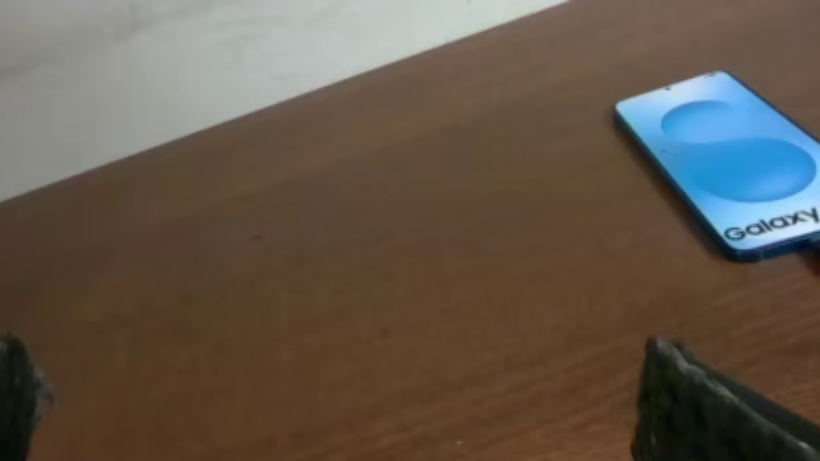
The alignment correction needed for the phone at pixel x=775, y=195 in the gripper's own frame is 21.2 cm to the right and 8.5 cm down.
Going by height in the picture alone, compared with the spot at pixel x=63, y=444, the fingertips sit higher.
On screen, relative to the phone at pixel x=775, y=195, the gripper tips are lower.
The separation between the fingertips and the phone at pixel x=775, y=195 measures 30.4 cm.
